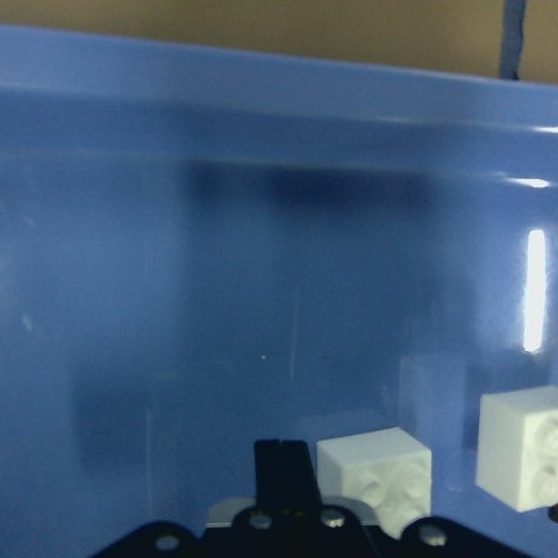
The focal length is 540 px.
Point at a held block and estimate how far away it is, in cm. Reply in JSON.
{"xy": [536, 446], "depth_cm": 17.8}
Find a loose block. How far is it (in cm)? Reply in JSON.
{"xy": [376, 465], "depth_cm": 16.8}
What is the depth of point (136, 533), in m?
0.109
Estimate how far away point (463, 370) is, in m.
0.198
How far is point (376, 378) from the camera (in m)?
0.187
